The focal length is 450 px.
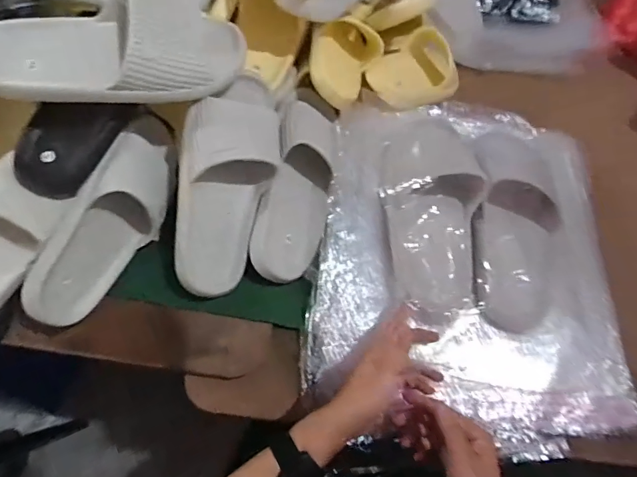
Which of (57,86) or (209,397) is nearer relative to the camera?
(57,86)

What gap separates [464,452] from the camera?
1.392ft

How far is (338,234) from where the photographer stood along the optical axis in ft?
1.808

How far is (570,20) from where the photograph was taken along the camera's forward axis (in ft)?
3.011

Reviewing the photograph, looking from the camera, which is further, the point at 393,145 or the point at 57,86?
the point at 393,145

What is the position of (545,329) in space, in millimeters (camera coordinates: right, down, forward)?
(255, 102, 515)

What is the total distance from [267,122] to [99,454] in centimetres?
90.5

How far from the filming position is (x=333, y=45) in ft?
2.128

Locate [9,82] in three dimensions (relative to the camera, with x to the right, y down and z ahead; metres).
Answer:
(-0.313, -0.158, 0.450)

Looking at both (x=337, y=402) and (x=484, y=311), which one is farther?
(x=484, y=311)

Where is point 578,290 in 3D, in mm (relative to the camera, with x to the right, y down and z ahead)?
(286, 58, 505)

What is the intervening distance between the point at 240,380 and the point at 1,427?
830 millimetres

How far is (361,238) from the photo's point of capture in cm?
56.1

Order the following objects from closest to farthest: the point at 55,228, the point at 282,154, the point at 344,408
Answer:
the point at 344,408
the point at 55,228
the point at 282,154

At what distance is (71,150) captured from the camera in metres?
0.505

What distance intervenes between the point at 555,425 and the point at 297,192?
39.8 cm

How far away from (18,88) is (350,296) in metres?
0.417

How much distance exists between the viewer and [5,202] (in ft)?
1.553

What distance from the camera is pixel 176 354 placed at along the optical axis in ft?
1.738

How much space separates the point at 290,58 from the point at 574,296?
0.456 metres

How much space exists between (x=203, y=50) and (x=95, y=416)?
911mm

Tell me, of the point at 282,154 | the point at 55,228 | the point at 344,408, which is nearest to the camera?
the point at 344,408

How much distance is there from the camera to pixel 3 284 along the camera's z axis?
50.5cm
